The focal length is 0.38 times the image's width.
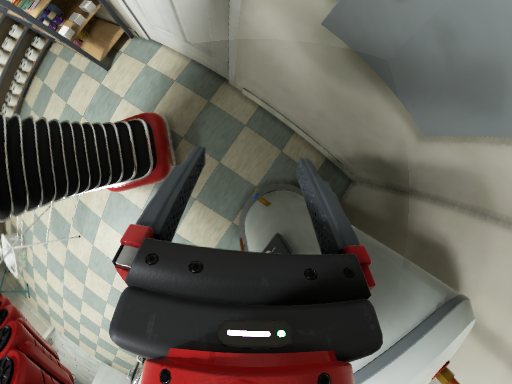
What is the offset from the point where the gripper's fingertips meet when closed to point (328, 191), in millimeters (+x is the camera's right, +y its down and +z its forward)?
(51, 27, -43)

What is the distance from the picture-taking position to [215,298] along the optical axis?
0.048 metres

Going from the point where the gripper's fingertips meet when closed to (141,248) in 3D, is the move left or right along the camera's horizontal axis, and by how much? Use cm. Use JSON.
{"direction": "left", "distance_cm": 3.6}

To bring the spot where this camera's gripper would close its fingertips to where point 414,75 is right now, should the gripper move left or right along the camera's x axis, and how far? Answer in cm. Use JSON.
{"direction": "right", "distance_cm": 29.6}

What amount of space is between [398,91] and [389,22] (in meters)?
0.167

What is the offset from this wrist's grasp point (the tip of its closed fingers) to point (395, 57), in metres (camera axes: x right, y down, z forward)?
(0.256, -0.216, 0.062)

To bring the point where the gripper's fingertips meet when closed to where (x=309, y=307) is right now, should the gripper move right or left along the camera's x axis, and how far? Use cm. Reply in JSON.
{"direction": "right", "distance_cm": 1.9}

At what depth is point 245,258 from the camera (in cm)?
6.1

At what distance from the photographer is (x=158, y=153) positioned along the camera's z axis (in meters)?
1.011

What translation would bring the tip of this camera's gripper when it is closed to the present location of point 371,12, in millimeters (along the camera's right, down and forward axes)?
(187, -258, 9)

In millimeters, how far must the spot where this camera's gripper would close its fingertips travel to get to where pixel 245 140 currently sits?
1168

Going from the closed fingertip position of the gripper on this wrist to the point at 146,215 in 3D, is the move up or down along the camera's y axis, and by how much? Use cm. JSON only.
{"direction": "down", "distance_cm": 3.9}

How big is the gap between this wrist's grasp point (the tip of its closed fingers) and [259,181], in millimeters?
1185

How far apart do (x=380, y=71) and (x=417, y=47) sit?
0.117 meters

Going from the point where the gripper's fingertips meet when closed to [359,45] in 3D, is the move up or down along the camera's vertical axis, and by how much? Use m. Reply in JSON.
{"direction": "up", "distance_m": 0.255}

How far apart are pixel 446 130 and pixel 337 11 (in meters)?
0.331

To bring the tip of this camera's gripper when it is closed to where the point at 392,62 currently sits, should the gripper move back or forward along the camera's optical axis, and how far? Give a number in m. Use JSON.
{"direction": "forward", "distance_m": 0.078}

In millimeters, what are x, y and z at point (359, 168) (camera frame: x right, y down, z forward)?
(673, -153, 1140)

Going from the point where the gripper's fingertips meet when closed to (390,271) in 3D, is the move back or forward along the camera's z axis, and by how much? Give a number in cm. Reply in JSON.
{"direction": "forward", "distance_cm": 15.4}

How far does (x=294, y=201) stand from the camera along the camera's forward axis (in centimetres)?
98.0
